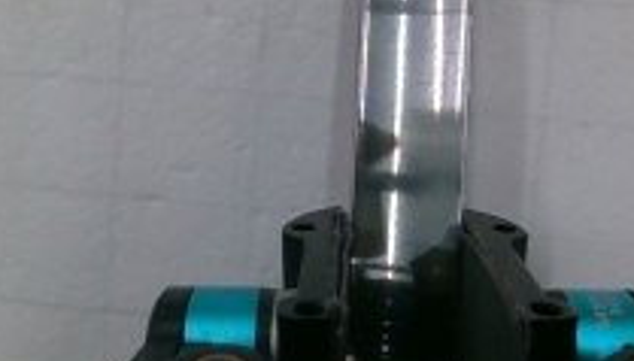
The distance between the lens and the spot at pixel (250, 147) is 11.4 cm.
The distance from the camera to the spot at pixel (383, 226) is 9.1 cm.
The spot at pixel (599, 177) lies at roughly 11.0 cm from the camera.
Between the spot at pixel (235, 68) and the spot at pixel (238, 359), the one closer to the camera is the spot at pixel (238, 359).
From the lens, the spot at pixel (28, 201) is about 11.6 cm away.
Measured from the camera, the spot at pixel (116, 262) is 11.5 cm away.
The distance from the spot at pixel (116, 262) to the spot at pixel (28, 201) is 1.9 cm.
